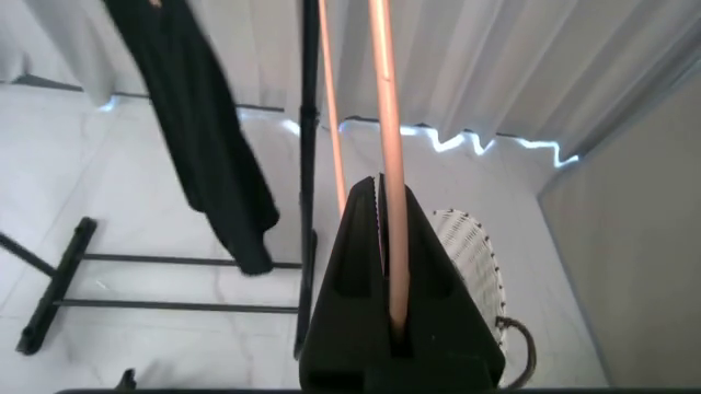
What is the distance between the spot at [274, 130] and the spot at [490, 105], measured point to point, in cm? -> 87.8 centimetres.
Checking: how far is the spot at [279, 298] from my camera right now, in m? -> 1.093 metres.
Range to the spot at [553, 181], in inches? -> 55.7 inches.
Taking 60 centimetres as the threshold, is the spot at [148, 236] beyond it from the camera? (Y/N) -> Y.
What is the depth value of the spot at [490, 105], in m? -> 1.396 metres.
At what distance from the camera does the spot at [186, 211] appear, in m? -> 1.222 metres.
